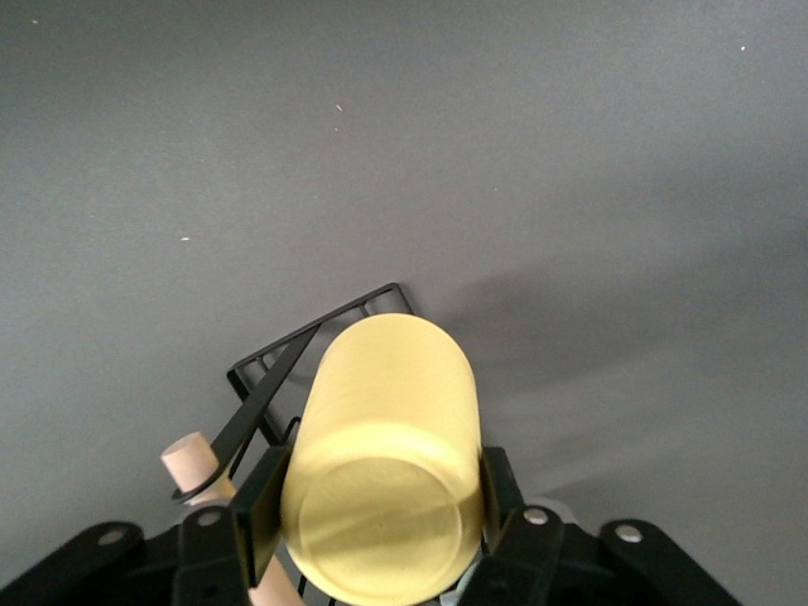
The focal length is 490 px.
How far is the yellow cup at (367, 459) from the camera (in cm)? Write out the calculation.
Actual size ≈ 5.3 cm
Edges: (291, 459), (480, 459)
Size in pixels = 480 - 291 = 189 px
Distance = focal length × actual size / size in pixels = 490 × 5.3 / 189 = 13.7 cm
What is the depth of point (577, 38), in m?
0.284
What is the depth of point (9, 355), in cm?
33.5
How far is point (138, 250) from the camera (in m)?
0.316
